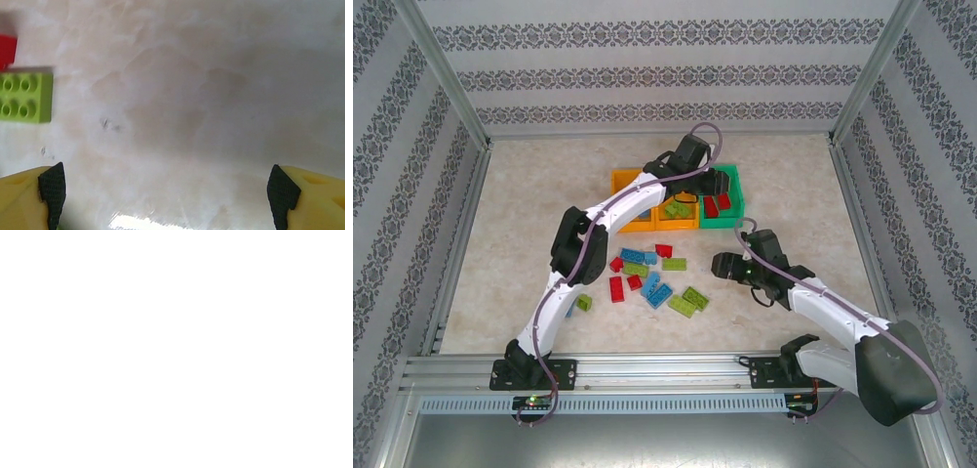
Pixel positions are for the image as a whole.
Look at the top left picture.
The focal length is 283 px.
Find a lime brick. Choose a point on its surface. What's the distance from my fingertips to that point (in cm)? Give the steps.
Where the fingertips would meet: at (165, 180), depth ~ 9.3 cm
Lime brick: at (14, 98), depth ~ 18.3 cm
Forward = object depth - fingertip depth = 18.3 - 9.3 = 9.0 cm
Right of the fingertips ~ -9.8 cm
Down from the fingertips ~ -2.0 cm
Distance = sqrt(forward**2 + right**2 + down**2) = sqrt(9.0**2 + (-9.8)**2 + (-2.0)**2) = 13.5 cm
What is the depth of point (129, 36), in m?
0.160
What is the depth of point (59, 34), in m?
0.183
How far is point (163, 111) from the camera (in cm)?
14.7
